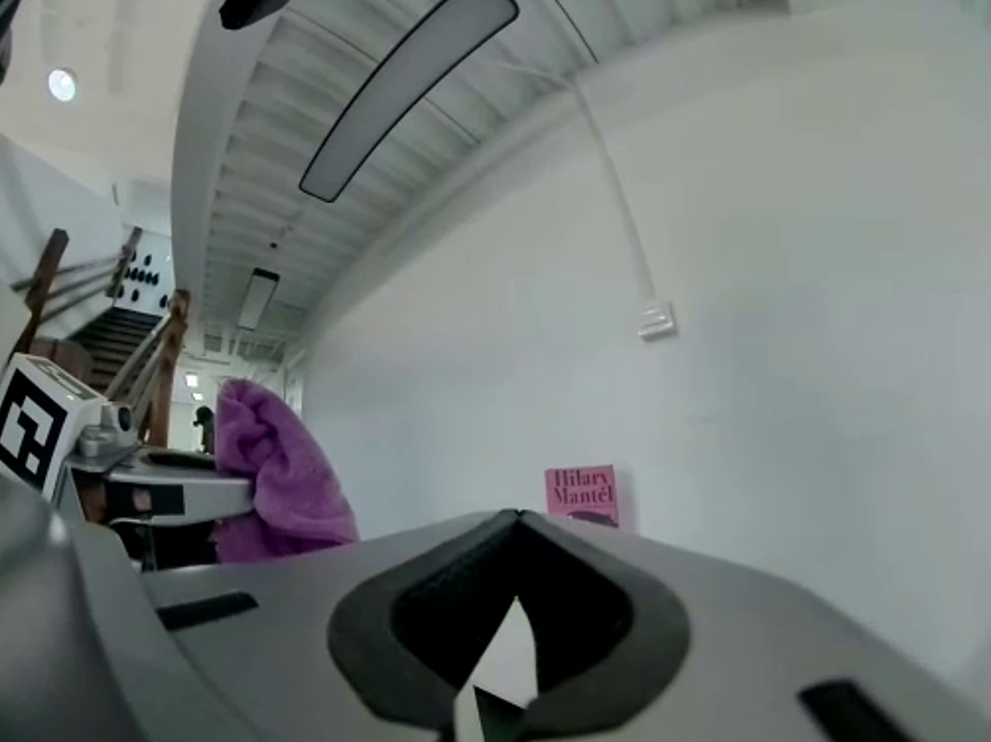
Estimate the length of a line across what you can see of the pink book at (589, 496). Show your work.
True size ≈ 15.6 cm
Edge pixels: (546, 496), (615, 496)
Apparent size = 615 − 546 = 69 px
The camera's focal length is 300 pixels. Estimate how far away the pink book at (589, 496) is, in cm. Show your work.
Depth = focal length × true size / apparent size = 300 × 15.6 / 69 = 67.8 cm
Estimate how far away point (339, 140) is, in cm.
90.1
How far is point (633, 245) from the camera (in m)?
0.769
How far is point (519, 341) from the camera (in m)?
0.966
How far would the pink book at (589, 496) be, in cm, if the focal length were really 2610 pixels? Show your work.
Depth = focal length × true size / apparent size = 2610 × 15.6 / 69 = 590.1 cm
